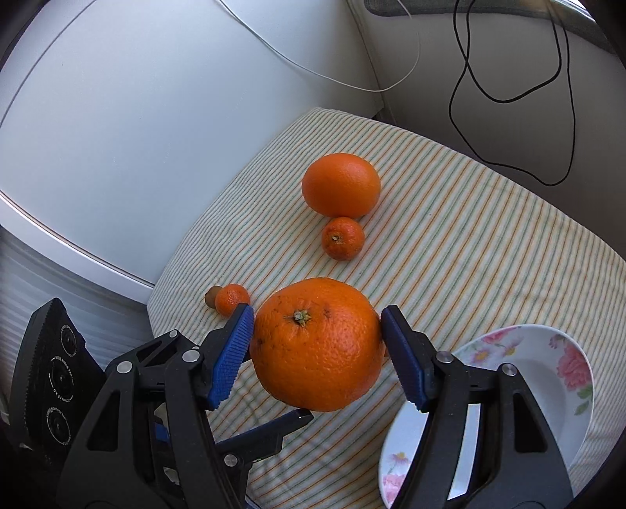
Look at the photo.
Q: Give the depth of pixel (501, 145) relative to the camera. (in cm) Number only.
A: 30.0
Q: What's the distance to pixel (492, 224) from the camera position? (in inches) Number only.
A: 6.9
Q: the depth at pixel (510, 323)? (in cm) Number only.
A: 13.7
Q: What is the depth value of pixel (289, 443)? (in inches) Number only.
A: 6.4
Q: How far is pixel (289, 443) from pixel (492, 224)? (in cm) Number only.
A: 27.3
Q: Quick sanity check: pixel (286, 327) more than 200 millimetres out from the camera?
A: no
